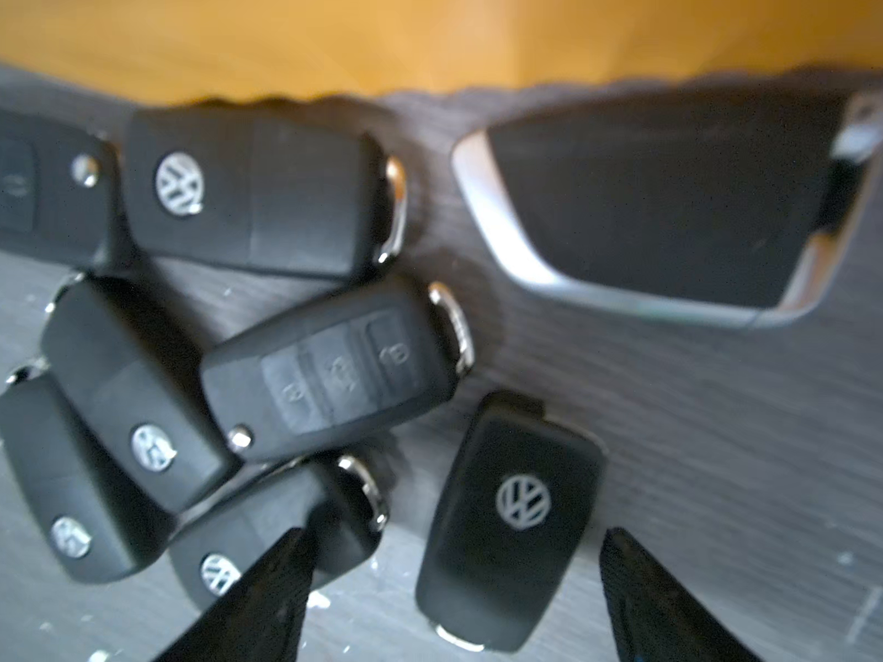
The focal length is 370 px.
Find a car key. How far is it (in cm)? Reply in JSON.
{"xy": [345, 366], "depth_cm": 8.6}
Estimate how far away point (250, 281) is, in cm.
10.6
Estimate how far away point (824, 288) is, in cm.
7.5
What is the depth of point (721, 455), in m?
0.09
